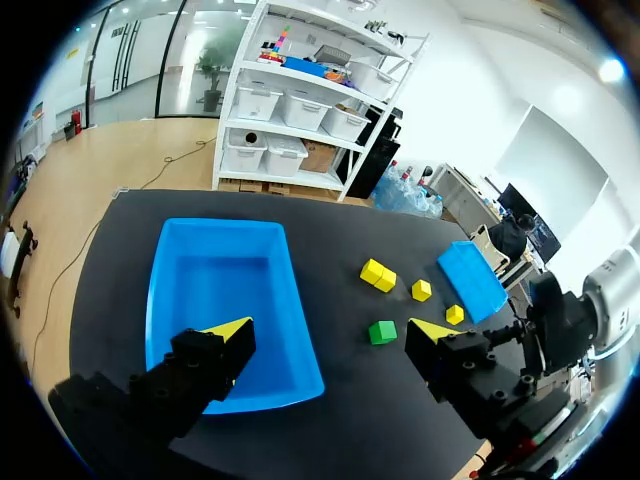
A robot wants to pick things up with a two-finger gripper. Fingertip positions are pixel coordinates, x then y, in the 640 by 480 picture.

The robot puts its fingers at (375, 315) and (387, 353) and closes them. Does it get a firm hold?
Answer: Yes

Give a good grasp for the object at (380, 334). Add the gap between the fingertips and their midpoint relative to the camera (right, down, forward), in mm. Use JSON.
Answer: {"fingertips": [[361, 341], [396, 328]], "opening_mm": 77, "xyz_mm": [81, 144, 309]}

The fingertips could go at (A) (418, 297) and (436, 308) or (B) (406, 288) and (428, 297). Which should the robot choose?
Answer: B

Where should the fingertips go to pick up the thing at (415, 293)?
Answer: [[412, 278], [420, 307]]

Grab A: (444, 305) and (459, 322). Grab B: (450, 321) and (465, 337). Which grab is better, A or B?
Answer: A

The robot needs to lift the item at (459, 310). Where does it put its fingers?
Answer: [[447, 302], [456, 332]]

